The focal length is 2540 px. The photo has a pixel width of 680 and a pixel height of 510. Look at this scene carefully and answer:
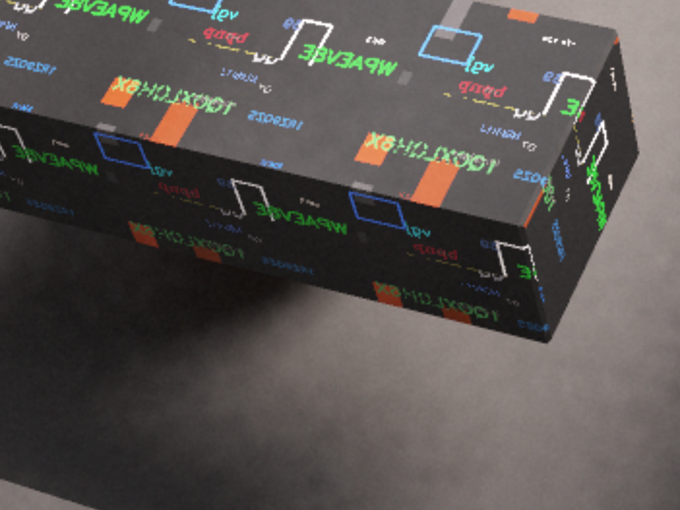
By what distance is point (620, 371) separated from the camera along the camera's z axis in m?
0.58

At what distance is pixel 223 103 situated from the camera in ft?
1.56

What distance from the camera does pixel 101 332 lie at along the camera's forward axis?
0.60m

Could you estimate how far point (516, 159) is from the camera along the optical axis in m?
0.45

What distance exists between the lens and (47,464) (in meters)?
0.59

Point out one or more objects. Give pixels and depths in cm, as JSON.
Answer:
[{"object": "box", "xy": [190, 99], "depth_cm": 47.7}]
